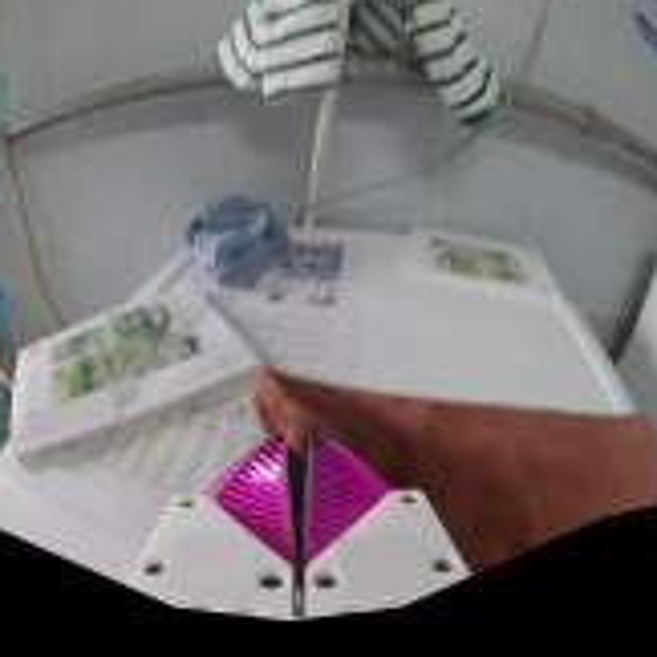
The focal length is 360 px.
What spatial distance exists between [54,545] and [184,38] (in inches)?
28.74

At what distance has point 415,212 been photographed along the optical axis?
0.576 meters

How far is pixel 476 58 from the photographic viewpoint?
1.078 feet

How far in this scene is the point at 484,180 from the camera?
527 mm

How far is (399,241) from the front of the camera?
55.0cm

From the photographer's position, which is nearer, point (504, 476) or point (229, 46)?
point (504, 476)

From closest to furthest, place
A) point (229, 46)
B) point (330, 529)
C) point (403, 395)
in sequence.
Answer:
1. point (330, 529)
2. point (403, 395)
3. point (229, 46)

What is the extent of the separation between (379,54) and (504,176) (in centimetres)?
29.3

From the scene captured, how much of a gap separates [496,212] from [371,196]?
0.755 feet

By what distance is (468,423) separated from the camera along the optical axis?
247 mm

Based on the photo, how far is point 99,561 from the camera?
14.6cm

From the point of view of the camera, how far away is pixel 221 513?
9.1 centimetres

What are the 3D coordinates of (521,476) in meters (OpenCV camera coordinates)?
(0.135, 0.104, 0.201)

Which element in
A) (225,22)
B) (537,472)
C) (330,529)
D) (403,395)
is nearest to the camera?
(330,529)

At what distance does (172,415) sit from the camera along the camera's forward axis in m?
0.257

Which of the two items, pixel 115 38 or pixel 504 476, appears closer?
pixel 504 476

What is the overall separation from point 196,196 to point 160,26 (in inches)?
14.39

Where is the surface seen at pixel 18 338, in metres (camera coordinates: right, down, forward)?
(-1.165, 0.070, 0.958)

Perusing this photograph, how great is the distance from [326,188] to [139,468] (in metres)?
0.511

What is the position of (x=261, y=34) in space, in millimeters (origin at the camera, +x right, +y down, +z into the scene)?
(-64, -321, 284)

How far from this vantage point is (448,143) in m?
0.504

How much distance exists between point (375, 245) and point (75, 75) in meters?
0.734

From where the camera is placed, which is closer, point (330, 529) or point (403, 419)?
point (330, 529)
